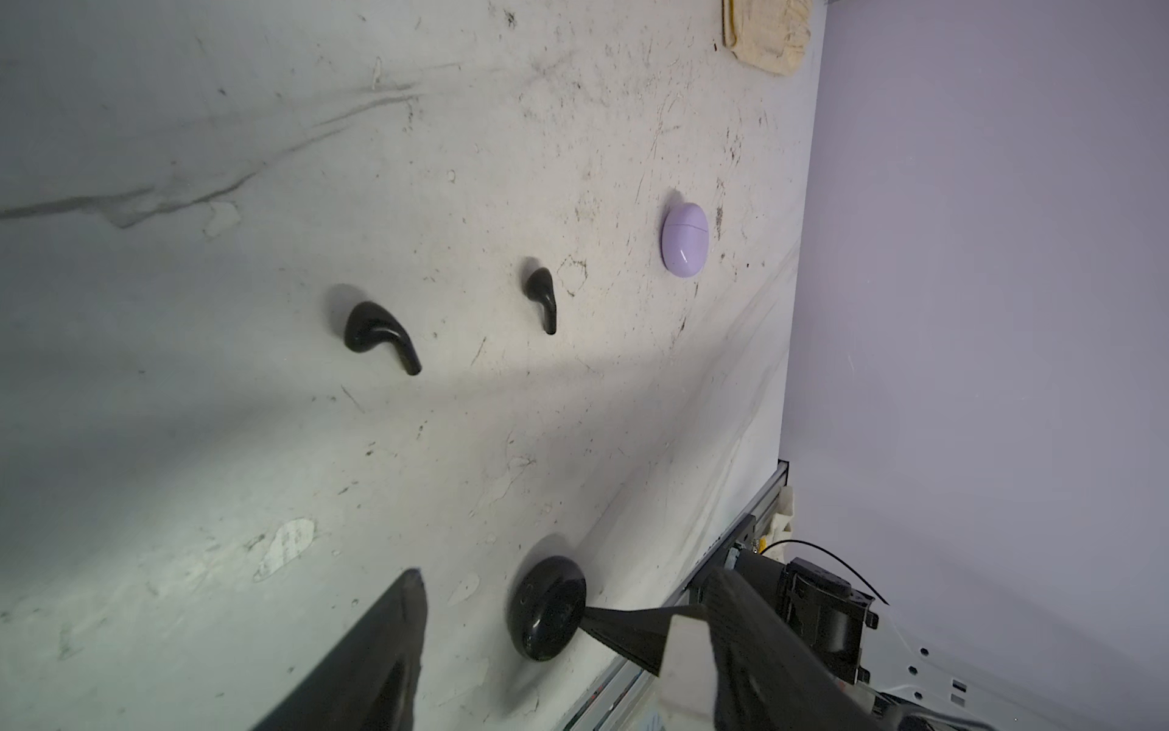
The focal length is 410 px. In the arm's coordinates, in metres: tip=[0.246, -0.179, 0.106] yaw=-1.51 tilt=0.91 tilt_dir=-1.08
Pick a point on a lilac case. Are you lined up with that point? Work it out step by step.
Lilac case: pixel (684, 239)
Spot straight below the gripper: (377, 484)
Gap right in the picture ≈ 0.210 m
Gap up in the picture ≈ 0.103 m
Picture right, in the arm's axes = (cos(yaw), sin(yaw)) = (cos(-1.51), sin(-1.51)) = (0.061, -0.998)
Picture up, in the arm's axes = (-sin(yaw), cos(yaw)) = (0.998, 0.061)
Move = gap right × picture right + gap up × picture up = 0.210 × (0.061, -0.998) + 0.103 × (0.998, 0.061) = (0.116, -0.203) m
New position = tip + move = (0.246, -0.179) + (0.116, -0.203) = (0.362, -0.382) m
Distance to move = √(0.116² + (-0.203)²) = 0.234 m
Lined up (within 0.02 m)? 0.234 ≥ 0.02, so no
